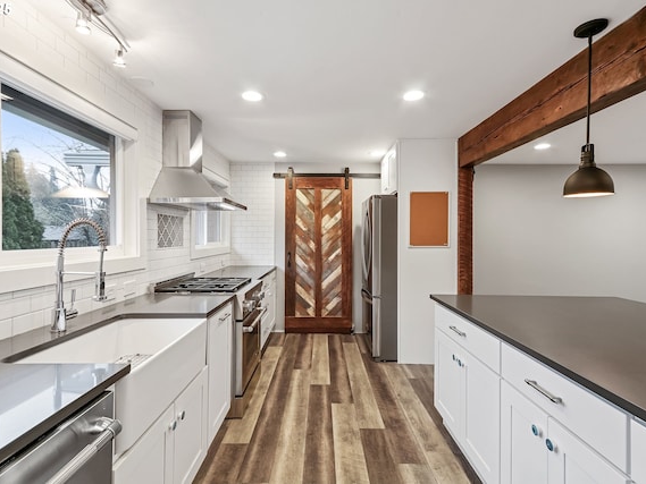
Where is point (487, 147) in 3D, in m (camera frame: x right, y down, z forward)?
(1.46, -0.83, 3.07)

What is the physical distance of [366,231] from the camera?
13.8ft

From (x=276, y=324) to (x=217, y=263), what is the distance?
1273mm

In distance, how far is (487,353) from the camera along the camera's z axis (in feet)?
5.66

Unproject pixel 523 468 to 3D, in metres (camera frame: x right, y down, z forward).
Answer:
(0.81, 0.91, 1.40)

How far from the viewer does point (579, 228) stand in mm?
4740

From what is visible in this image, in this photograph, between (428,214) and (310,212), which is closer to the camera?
(428,214)

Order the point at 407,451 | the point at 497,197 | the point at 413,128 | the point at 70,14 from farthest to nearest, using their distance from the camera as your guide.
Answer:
the point at 497,197 > the point at 413,128 > the point at 407,451 > the point at 70,14

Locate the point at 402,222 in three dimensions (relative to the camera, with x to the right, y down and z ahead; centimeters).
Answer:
(86, -21, 375)

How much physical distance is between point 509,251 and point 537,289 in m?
0.67

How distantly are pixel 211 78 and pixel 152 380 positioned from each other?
1.92 m

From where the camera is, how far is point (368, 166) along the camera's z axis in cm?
500

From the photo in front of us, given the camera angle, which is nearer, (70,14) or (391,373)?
(70,14)

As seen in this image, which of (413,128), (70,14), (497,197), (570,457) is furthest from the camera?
(497,197)

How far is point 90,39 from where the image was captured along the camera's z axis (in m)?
1.87

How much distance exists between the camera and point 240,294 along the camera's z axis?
273 centimetres

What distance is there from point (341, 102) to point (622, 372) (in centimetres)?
236

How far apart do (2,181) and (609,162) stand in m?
6.16

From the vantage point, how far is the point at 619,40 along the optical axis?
1689 millimetres

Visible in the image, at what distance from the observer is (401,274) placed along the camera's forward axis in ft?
12.3

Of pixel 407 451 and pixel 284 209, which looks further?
pixel 284 209

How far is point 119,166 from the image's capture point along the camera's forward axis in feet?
7.97

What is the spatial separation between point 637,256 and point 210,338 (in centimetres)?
565
